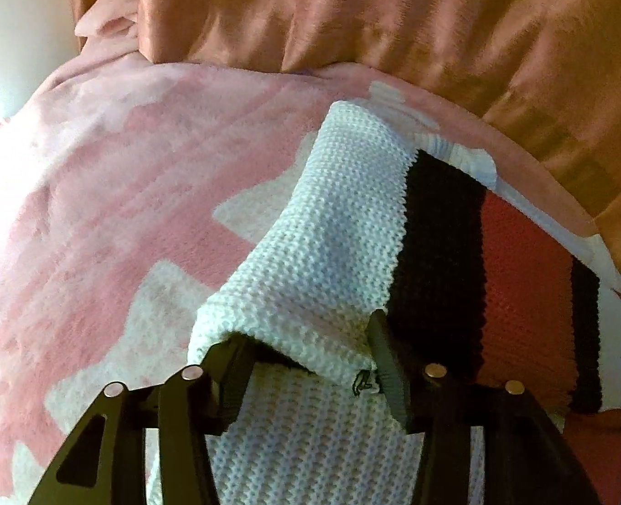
lens-to-small knitted sweater at (340, 241) distance:
12 centimetres
depth to the spot at pixel (401, 41):
20 centimetres
the spot at pixel (338, 184)/the spot at pixel (406, 418) farther from lens:
The spot at pixel (338, 184)
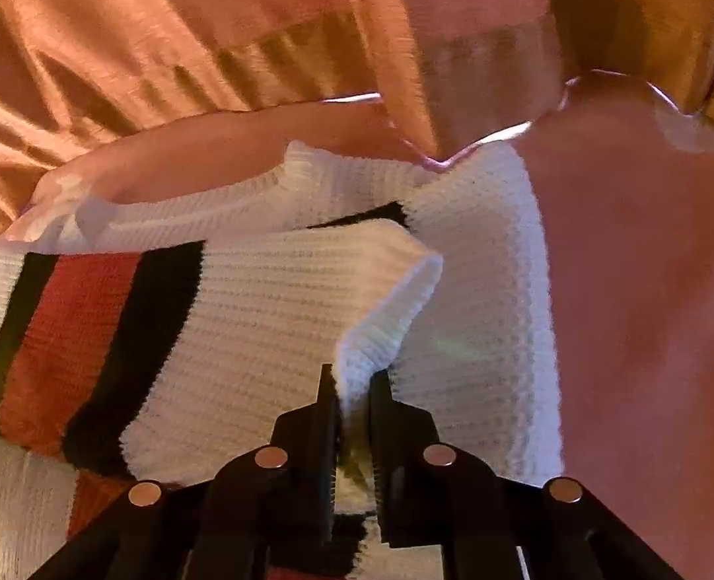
lens-to-striped knit sweater at (232, 335) distance:
18 centimetres
depth to the spot at pixel (401, 368):
13 centimetres
the spot at pixel (361, 539)/the spot at pixel (161, 155) farther from lens:
The spot at pixel (161, 155)
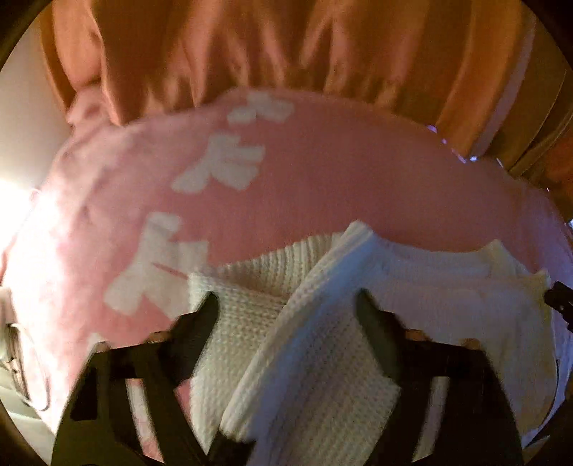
lens-to-spot at pixel (237, 86) distance:
32 centimetres
depth to the pink blanket at (322, 186):
23 centimetres
the spot at pixel (303, 349)/the spot at pixel (377, 288) farther from lens:
The spot at pixel (377, 288)
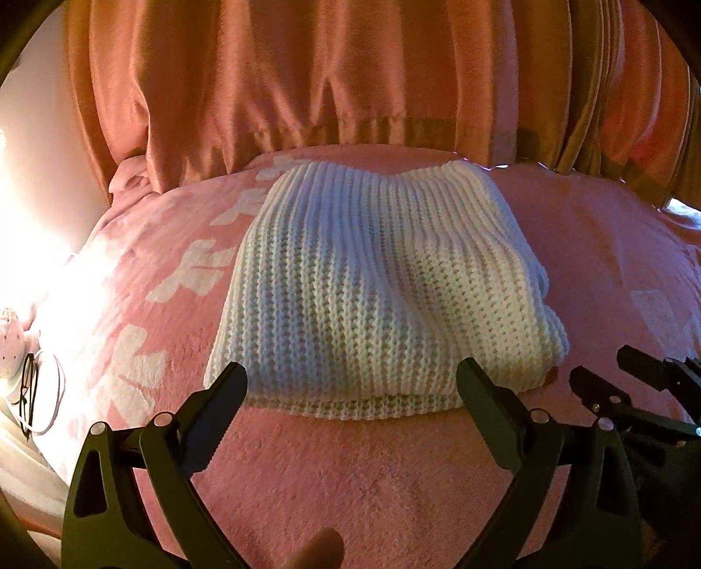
lens-to-folded white knitted garment at (372, 298) distance:
13 centimetres
depth to the pink blanket at (350, 473):
13 centimetres
the spot at pixel (412, 498)/the spot at pixel (368, 450) farther from lens:
The spot at pixel (368, 450)
